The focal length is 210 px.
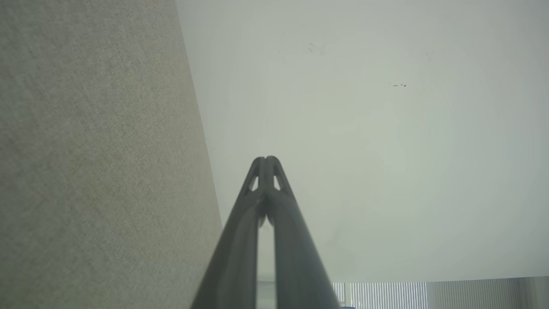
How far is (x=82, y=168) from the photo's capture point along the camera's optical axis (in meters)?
0.188

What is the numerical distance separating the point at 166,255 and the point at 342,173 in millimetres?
525

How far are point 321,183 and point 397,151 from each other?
0.812 feet

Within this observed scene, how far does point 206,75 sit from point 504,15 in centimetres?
73.2

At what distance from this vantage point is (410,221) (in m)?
0.752

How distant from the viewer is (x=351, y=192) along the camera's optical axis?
70.9cm

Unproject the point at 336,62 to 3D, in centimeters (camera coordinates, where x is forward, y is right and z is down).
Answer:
(52.9, 15.9, -20.8)

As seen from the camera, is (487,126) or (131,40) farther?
(487,126)

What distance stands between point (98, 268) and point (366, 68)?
623mm

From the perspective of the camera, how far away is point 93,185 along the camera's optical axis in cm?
20.1

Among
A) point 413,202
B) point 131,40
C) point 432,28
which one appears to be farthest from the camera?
point 413,202

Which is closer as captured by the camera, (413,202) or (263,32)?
(263,32)

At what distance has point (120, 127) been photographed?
237 mm

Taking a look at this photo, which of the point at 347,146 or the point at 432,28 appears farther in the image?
the point at 347,146

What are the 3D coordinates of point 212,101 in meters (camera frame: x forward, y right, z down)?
(0.586, -0.169, -0.122)

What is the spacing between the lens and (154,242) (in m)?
0.321

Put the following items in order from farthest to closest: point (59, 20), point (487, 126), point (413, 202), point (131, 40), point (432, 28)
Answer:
point (413, 202), point (487, 126), point (432, 28), point (131, 40), point (59, 20)

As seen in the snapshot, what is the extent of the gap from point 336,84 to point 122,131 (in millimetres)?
488

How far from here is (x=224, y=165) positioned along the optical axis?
0.713m

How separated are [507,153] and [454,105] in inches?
10.43

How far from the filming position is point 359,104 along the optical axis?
0.582m

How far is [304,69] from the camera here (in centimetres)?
53.9

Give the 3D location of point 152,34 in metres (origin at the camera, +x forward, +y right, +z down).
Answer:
(0.298, -0.174, -0.159)
